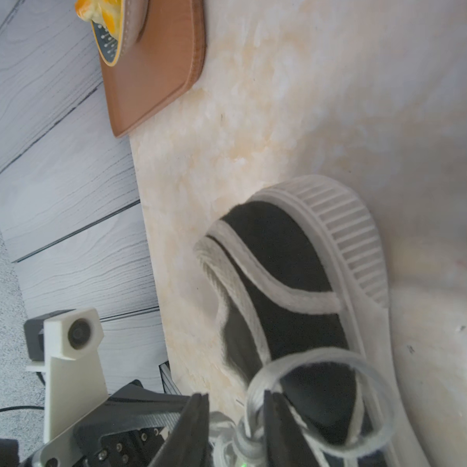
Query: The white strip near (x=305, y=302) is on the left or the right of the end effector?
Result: Right
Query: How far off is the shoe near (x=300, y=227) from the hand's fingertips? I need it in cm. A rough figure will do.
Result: 6 cm
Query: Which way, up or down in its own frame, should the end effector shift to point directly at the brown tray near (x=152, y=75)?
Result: Up
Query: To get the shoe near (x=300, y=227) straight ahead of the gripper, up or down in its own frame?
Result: Up
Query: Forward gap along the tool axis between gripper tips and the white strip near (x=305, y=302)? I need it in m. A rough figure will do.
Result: 0.02 m
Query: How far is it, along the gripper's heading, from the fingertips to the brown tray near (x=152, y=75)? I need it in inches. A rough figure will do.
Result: 12 in
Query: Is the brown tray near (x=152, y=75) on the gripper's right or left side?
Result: Left
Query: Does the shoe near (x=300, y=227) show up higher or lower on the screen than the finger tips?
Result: Higher
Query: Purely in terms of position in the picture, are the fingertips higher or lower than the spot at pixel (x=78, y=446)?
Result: Higher
